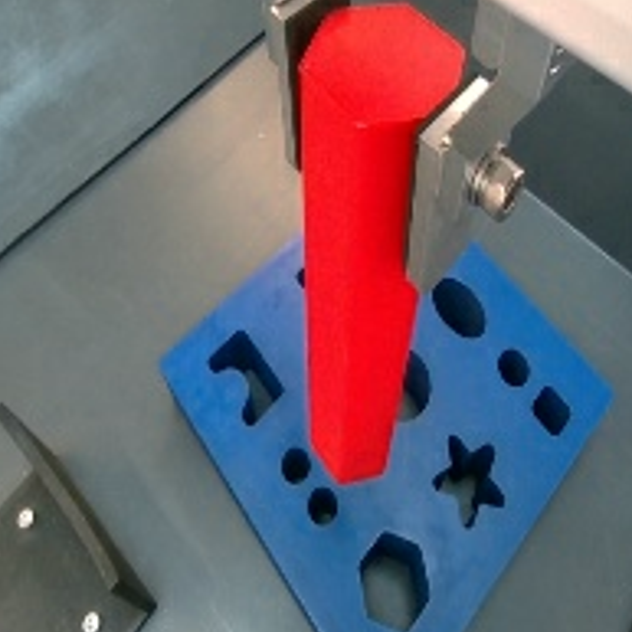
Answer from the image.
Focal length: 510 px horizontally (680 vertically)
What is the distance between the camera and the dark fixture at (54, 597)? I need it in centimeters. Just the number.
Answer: 34.8
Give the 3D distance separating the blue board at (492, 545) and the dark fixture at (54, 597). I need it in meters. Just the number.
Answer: 0.285
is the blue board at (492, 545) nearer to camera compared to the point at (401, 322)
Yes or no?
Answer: no
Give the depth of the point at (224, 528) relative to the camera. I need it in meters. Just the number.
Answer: 0.369
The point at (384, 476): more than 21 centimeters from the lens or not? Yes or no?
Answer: yes
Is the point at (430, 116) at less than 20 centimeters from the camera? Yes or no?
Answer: yes
